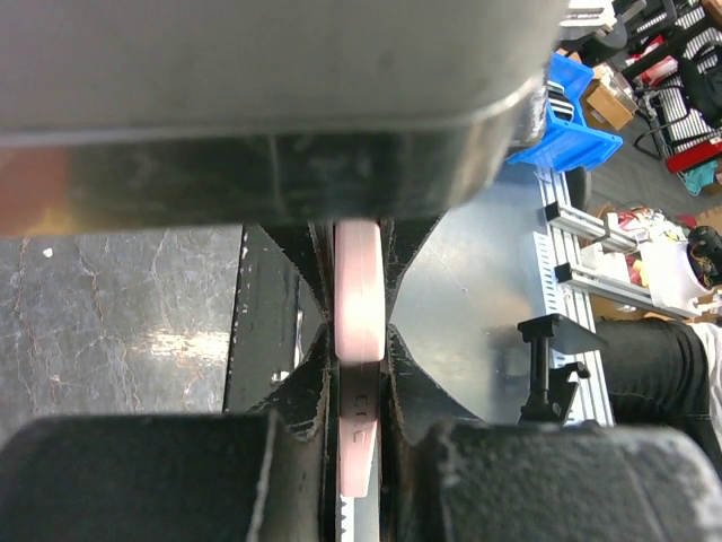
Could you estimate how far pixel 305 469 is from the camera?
0.149 ft

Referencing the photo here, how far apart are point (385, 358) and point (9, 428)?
1.071ft

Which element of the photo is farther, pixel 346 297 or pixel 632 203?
pixel 632 203

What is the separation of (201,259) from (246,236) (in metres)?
0.05

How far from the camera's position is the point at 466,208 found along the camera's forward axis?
644 millimetres

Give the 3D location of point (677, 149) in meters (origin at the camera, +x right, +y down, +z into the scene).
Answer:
(2.307, -0.915, 3.251)

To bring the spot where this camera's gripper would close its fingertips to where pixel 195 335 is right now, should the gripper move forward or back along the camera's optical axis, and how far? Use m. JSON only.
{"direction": "forward", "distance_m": 0.236}

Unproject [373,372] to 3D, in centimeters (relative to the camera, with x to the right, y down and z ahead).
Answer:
(0.1, 2.2, 10.0)

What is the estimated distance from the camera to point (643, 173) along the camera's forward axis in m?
2.96

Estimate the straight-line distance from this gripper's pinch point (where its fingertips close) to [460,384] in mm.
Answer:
416

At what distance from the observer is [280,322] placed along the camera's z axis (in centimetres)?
43.1

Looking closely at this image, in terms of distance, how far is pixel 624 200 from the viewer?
264.5cm

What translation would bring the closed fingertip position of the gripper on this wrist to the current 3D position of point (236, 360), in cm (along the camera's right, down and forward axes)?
(-11.6, 6.1, 24.7)

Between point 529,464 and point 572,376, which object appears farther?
point 572,376

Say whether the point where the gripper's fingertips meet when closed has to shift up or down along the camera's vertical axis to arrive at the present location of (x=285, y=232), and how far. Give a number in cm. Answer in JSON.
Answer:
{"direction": "up", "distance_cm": 3.0}

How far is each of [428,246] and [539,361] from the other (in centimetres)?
21.1

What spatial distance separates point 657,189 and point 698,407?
2.65 metres

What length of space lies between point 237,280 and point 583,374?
1.472 feet

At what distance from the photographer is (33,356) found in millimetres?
318

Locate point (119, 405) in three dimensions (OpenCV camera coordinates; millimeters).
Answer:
(-192, 103, 338)

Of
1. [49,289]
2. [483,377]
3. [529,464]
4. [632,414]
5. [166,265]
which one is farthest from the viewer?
[632,414]

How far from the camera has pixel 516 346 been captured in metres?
0.61

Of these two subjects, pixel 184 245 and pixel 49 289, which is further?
pixel 184 245

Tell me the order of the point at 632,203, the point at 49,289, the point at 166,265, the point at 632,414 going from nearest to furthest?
the point at 49,289 → the point at 166,265 → the point at 632,414 → the point at 632,203

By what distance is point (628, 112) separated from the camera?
2.78m

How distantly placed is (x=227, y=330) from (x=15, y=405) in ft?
0.52

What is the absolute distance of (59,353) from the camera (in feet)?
1.07
